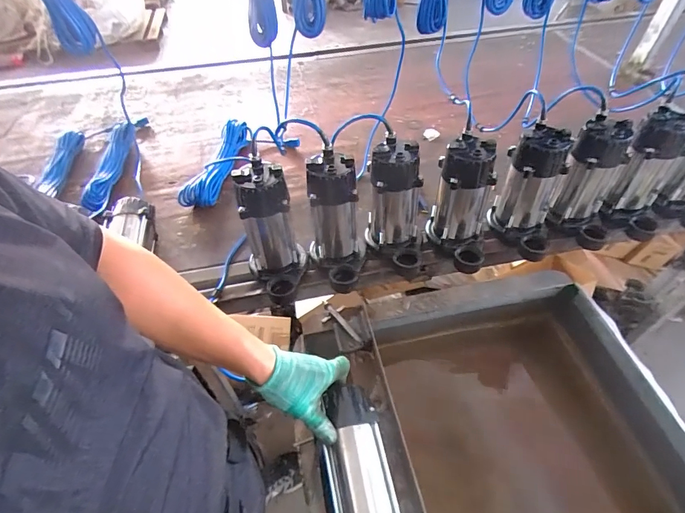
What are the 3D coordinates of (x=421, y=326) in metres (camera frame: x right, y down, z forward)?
(0.157, 0.138, 0.776)

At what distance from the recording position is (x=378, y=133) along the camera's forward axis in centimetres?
105.3

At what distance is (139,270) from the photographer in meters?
0.43

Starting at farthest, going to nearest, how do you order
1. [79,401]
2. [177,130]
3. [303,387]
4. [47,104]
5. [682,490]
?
[47,104]
[177,130]
[682,490]
[303,387]
[79,401]

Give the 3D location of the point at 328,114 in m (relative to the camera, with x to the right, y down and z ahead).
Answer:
(-0.046, -0.463, 1.280)

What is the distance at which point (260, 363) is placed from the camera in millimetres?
471

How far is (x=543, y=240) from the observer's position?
795mm

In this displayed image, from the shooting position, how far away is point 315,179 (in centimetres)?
68.2

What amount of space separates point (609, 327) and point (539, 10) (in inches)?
27.46

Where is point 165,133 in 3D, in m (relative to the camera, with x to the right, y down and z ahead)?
(-0.528, -0.369, 1.169)

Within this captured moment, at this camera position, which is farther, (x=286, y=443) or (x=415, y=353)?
(x=286, y=443)

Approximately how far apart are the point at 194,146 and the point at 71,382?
100.2 cm

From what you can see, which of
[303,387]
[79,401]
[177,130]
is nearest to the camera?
[79,401]

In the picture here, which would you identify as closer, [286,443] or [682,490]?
[682,490]

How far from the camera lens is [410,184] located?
2.289 ft

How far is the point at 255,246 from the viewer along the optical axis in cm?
74.4

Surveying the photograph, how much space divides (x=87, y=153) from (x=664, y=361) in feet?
6.81

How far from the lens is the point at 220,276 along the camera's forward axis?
0.82m

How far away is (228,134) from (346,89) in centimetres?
41.4

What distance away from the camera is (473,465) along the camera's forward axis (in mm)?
716

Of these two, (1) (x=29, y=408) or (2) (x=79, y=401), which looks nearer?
(1) (x=29, y=408)

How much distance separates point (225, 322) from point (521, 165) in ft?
1.95

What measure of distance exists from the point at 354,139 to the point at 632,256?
1.26m
